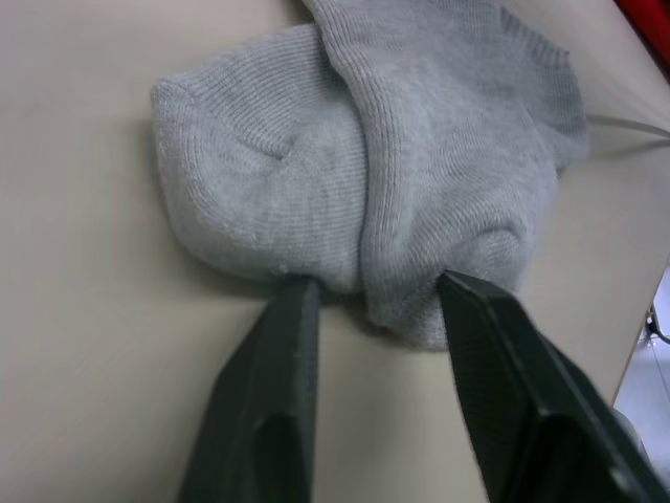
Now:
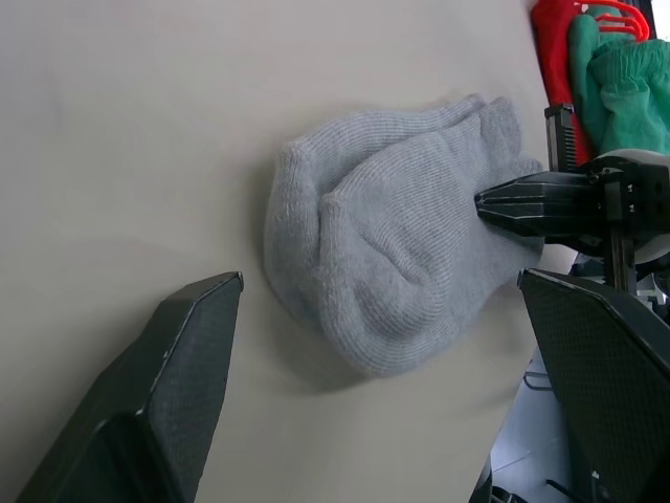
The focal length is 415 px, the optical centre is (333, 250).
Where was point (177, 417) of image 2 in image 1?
on the gripper
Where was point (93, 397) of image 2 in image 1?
on the gripper
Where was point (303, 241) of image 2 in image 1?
moved
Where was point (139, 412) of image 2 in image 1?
on the gripper
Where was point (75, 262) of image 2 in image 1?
out of view
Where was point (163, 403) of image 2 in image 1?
on the gripper
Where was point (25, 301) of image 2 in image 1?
out of view
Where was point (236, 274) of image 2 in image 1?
moved
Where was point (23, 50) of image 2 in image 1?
out of view
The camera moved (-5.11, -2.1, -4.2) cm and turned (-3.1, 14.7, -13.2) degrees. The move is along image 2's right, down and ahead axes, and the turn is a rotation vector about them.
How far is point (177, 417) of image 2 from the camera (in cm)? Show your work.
In image 1: it moves with the camera, so can't triangulate
Depth ≈ 6.3 cm
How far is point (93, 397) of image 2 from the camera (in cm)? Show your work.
In image 1: it moves with the camera, so can't triangulate
Depth ≈ 5.8 cm
